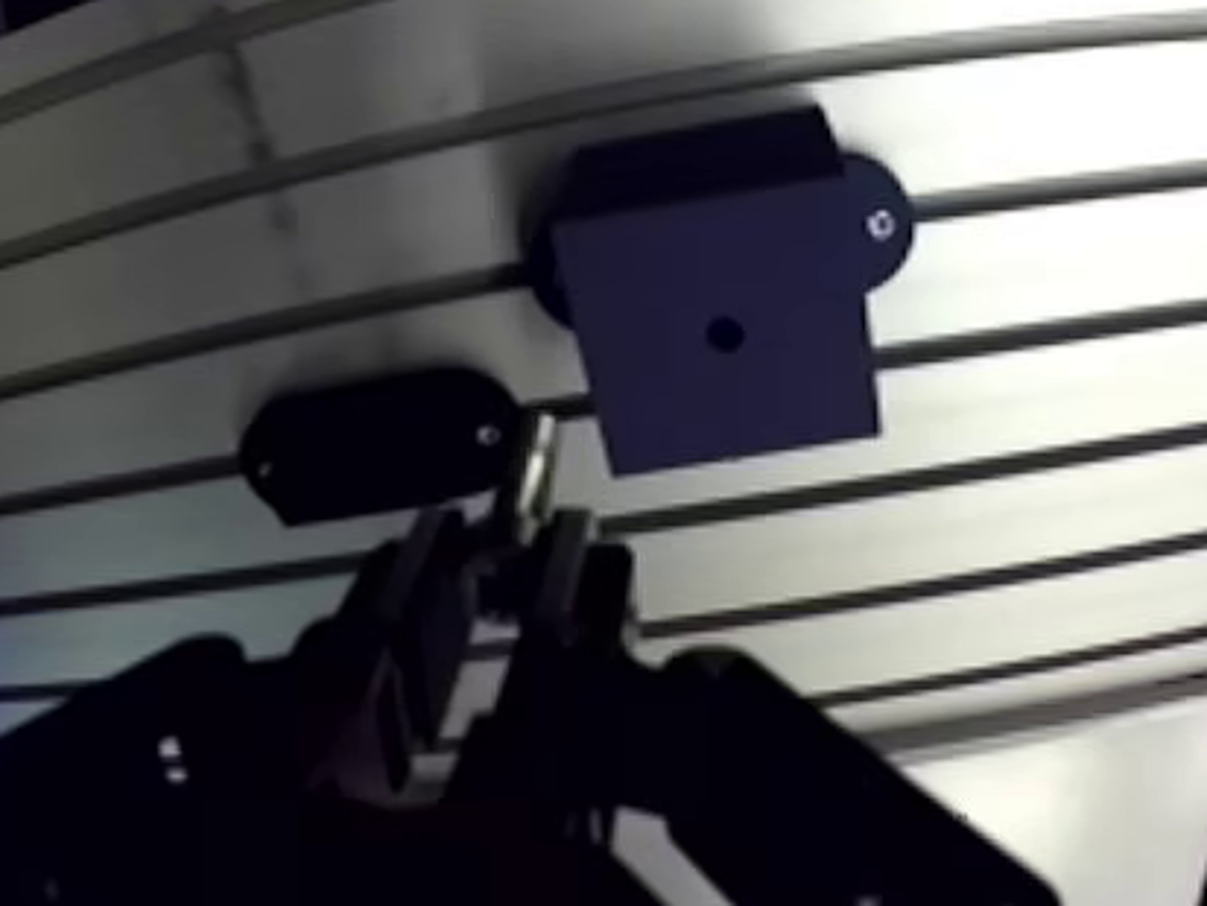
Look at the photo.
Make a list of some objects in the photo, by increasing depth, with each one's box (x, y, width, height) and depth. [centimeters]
- dark block with hole: [547, 111, 365, 362], 27.8 cm
- dark block with hole: [237, 368, 283, 158], 36.4 cm

